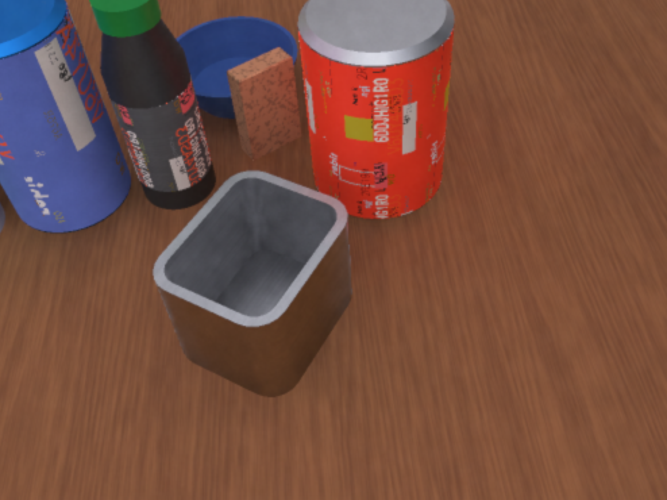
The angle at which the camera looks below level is 50 degrees.
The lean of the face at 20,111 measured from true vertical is 0 degrees.
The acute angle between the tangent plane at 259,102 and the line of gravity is 0 degrees.
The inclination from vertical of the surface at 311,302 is 0 degrees.
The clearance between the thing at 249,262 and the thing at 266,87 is 6.9 cm.
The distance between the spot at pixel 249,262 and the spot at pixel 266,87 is 10.1 cm.
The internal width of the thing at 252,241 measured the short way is 5.5 cm.
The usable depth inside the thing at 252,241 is 5.4 cm.
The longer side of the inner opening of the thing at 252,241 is 6.9 cm.
